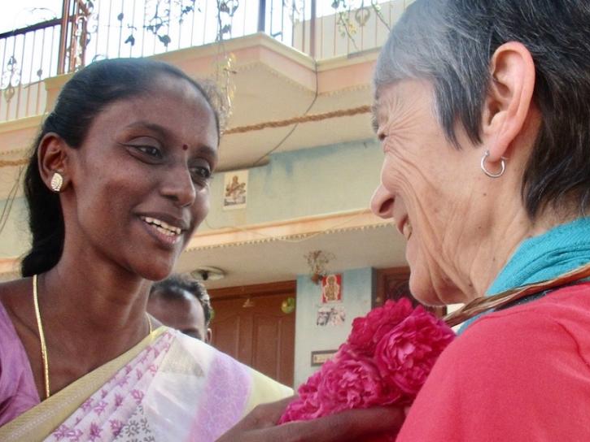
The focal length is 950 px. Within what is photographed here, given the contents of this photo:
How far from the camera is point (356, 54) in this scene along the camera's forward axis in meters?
8.25

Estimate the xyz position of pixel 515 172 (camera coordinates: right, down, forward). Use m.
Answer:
(0.30, -0.07, 1.29)

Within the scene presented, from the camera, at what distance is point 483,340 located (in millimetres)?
1033

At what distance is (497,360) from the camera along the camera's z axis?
3.28ft

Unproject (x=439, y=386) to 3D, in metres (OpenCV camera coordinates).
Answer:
(0.16, 0.18, 1.04)

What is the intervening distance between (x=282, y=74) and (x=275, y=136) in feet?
3.64

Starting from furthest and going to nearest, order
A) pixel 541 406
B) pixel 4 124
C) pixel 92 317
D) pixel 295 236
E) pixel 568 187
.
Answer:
pixel 4 124
pixel 295 236
pixel 92 317
pixel 568 187
pixel 541 406

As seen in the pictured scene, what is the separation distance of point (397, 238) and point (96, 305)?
6.21m

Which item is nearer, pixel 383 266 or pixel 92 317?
pixel 92 317

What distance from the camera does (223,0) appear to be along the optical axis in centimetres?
842

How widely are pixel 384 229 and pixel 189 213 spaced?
230 inches

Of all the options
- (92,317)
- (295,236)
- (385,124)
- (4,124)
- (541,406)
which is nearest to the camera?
(541,406)

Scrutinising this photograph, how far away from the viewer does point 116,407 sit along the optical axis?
231 centimetres

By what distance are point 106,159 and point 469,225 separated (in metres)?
1.28

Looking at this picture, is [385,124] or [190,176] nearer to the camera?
[385,124]

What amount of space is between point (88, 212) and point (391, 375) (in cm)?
129

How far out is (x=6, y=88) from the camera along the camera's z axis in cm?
1073

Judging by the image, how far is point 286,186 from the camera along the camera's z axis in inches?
376

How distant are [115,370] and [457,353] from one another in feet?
4.91

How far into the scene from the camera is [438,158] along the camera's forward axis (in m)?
1.36

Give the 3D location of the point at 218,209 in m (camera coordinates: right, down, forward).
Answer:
(-0.80, -0.12, 9.89)

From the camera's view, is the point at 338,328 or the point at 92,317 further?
the point at 338,328

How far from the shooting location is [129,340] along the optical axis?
2.52 meters
